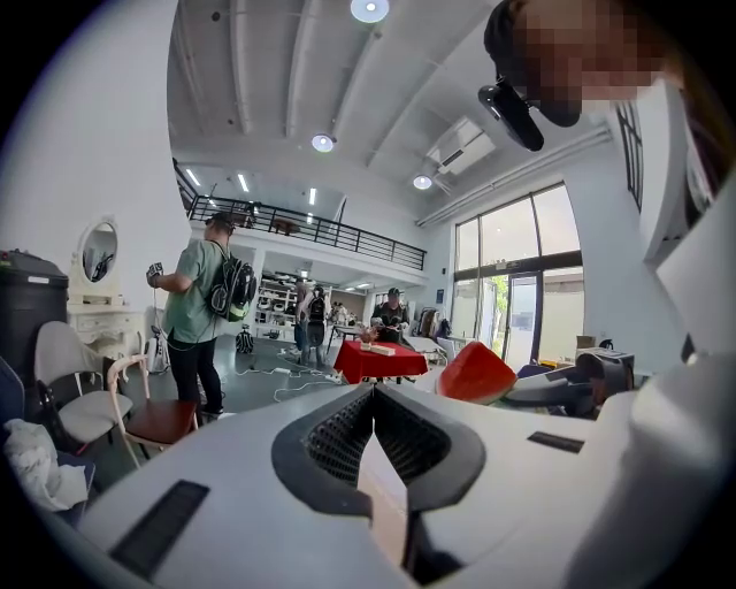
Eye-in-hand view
<question>Looking at this photo, what's the depth of the watermelon? Reply in plain English.</question>
<answer>Maybe 14 cm.</answer>
<question>Point to the red table, then give the depth in centimetres.</question>
<answer>(374, 360), 149 cm</answer>
